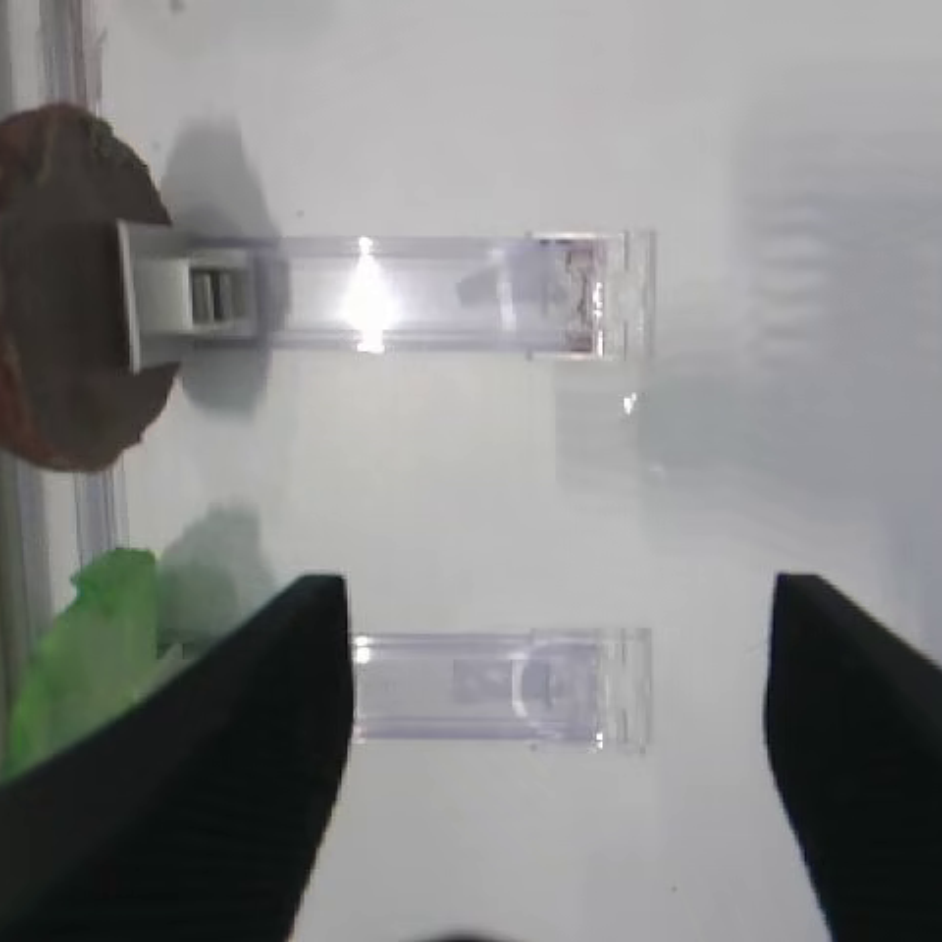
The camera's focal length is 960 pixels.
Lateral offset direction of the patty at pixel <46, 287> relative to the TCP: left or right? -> left
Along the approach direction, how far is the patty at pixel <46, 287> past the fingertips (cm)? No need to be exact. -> approximately 11 centimetres
